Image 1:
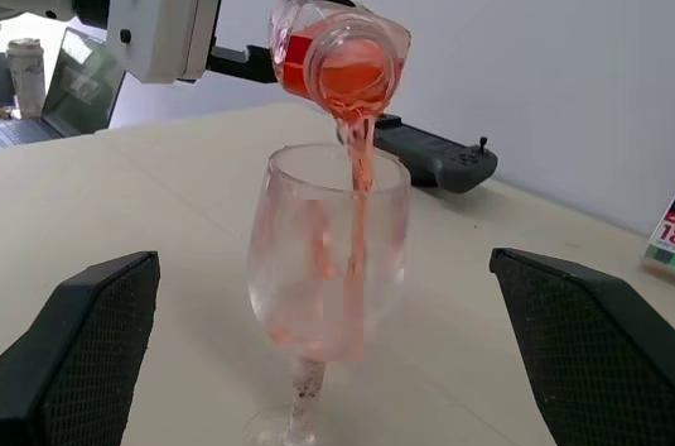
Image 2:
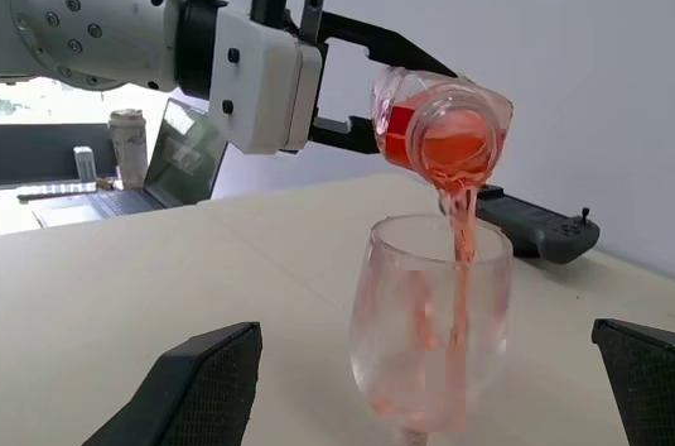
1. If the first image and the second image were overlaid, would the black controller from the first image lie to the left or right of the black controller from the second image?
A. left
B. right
A.
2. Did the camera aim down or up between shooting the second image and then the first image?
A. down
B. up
A.
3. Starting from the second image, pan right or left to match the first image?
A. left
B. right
B.
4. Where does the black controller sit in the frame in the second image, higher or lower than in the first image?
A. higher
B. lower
B.
